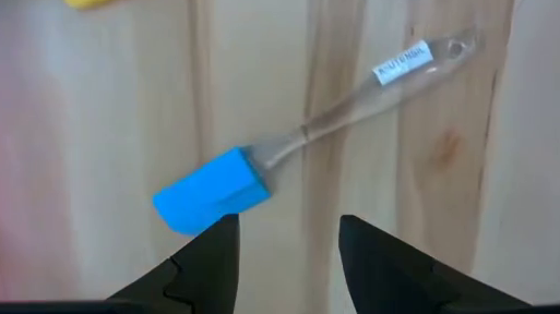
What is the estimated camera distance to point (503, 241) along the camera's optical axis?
0.591ft

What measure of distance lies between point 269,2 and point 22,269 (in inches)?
8.84

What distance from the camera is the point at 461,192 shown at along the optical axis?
0.177 meters

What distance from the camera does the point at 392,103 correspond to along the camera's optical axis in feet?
0.563

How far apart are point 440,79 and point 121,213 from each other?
7.18 inches

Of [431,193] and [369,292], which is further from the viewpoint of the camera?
[431,193]

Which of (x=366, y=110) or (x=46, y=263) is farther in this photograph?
(x=46, y=263)

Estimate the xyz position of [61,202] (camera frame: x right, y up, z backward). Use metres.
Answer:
(-0.131, -0.027, -0.203)

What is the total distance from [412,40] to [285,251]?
0.402ft

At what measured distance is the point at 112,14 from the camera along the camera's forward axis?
17.6 centimetres

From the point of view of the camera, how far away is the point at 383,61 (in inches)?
6.61

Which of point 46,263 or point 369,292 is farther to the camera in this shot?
point 46,263

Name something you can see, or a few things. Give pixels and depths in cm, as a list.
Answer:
- small blue spatula (212, 190): 18.3 cm

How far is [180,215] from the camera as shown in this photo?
190 mm

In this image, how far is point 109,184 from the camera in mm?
197

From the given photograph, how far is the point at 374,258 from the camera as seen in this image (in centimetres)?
8.2

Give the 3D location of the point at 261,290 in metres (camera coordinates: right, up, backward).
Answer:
(-0.011, -0.077, -0.201)

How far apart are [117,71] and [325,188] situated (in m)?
0.125
